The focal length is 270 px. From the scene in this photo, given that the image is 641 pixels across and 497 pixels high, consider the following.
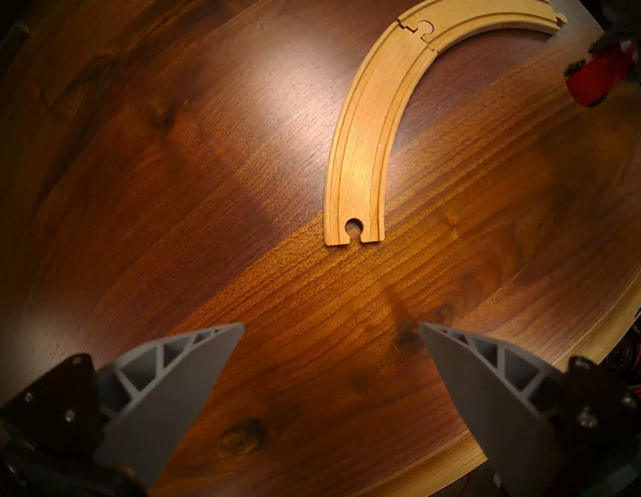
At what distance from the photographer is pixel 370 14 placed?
181mm

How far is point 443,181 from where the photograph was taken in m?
0.184

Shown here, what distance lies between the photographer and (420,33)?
169 mm

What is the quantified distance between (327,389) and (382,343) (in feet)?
0.177

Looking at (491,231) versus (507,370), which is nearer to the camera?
(507,370)

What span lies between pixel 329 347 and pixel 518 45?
0.291 meters

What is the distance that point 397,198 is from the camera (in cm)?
18.6

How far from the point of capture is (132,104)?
7.48 inches

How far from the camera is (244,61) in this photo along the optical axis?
0.186m

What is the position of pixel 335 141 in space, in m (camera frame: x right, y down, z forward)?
(0.010, -0.071, 0.174)

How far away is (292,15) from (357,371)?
0.275 m

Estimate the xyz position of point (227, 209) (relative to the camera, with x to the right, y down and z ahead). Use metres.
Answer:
(-0.066, -0.028, 0.190)

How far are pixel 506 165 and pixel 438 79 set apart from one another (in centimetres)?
8.1

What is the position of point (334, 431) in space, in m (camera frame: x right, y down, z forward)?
(0.011, 0.143, 0.193)

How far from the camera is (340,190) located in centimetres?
17.5

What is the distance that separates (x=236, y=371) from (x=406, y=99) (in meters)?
0.231

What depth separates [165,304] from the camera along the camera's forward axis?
0.194 m

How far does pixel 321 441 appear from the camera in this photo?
194 millimetres

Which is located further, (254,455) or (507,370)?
(254,455)

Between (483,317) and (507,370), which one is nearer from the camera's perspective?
(507,370)

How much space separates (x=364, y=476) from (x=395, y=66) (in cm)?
31.6
